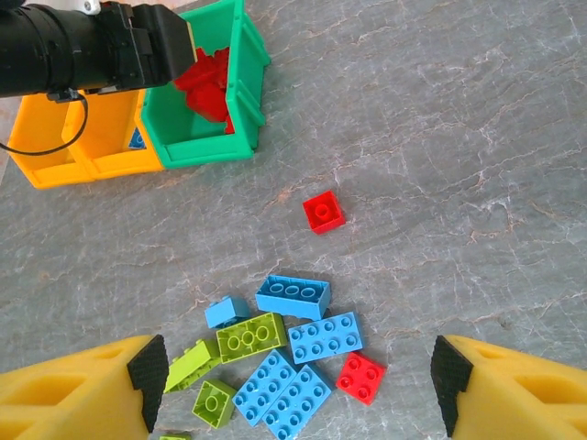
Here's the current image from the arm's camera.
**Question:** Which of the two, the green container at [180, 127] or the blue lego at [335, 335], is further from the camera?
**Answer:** green container

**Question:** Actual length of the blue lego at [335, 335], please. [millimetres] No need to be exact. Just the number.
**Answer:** 64

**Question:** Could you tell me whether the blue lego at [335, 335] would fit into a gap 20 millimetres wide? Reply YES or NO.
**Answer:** NO.

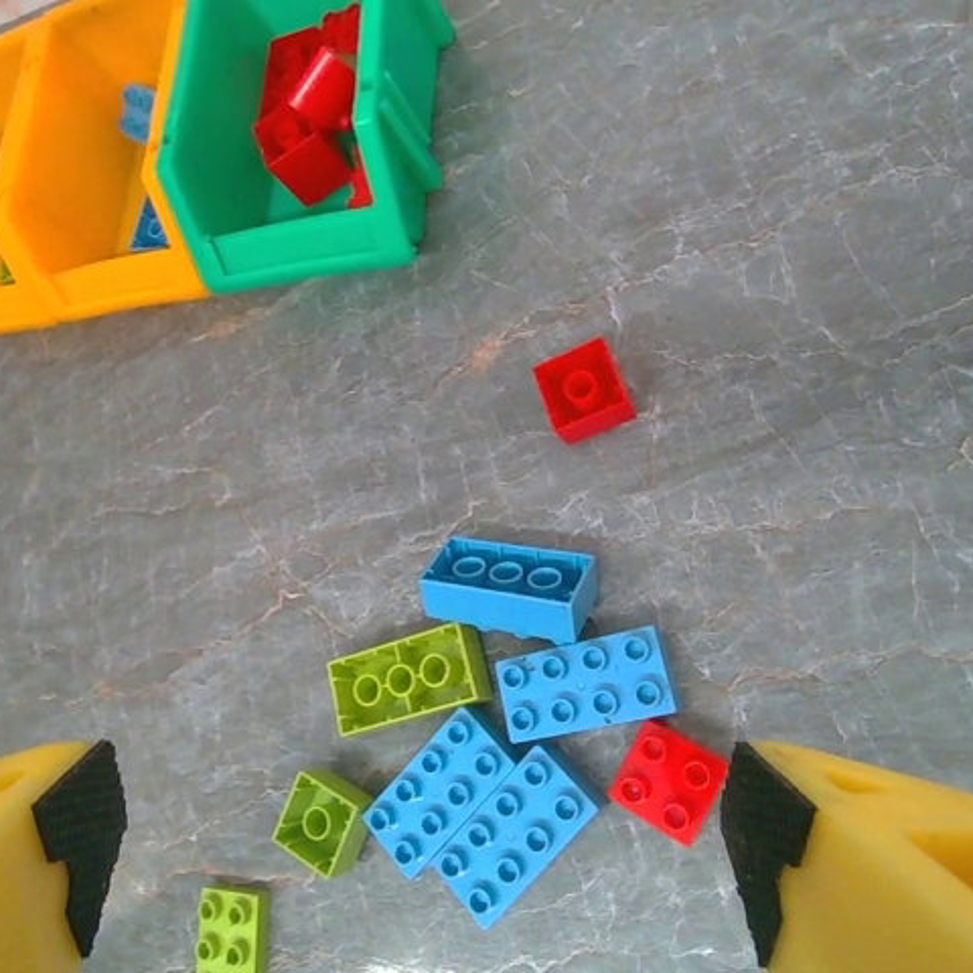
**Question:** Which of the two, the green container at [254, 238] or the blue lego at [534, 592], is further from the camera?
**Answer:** green container

